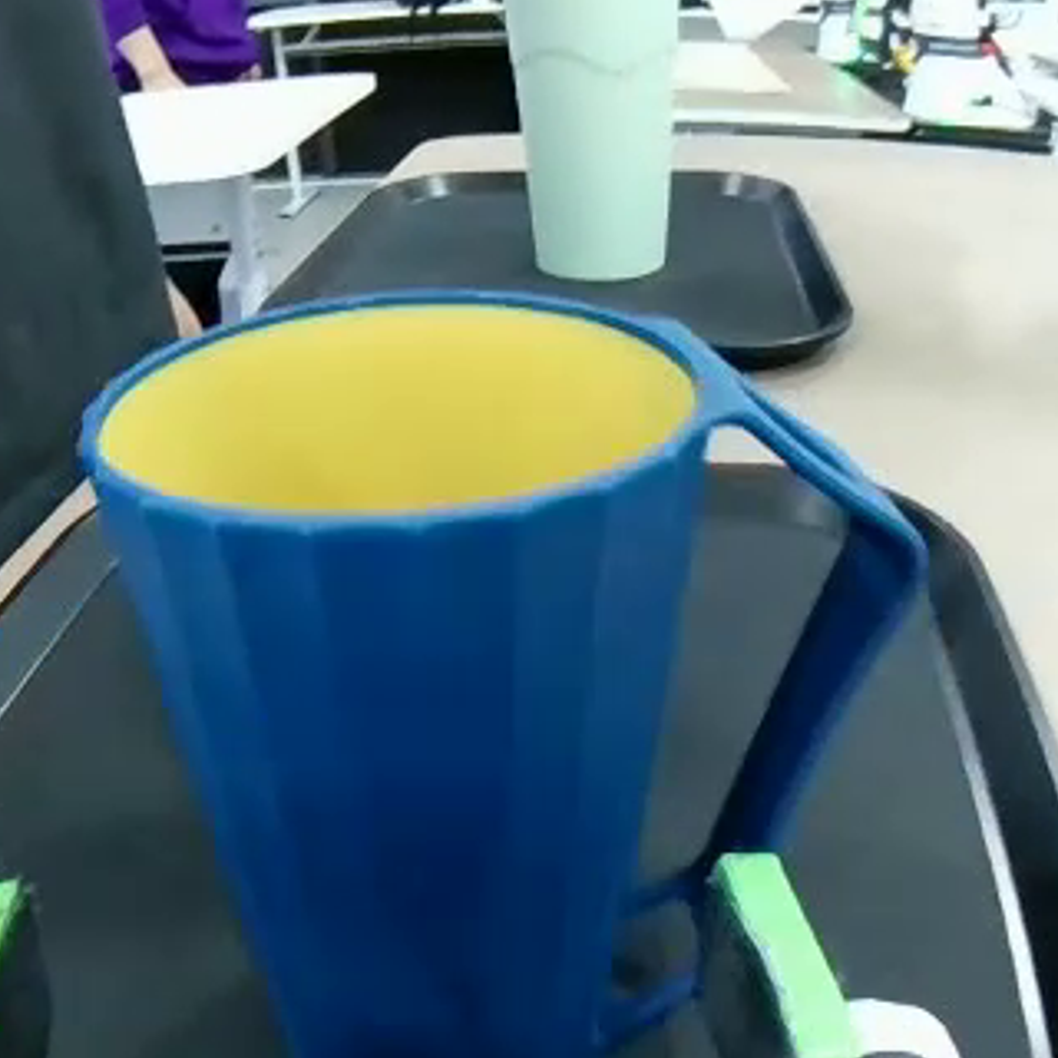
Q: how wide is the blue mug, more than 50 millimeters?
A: Yes.
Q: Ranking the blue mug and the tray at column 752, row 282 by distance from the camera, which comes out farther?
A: The tray.
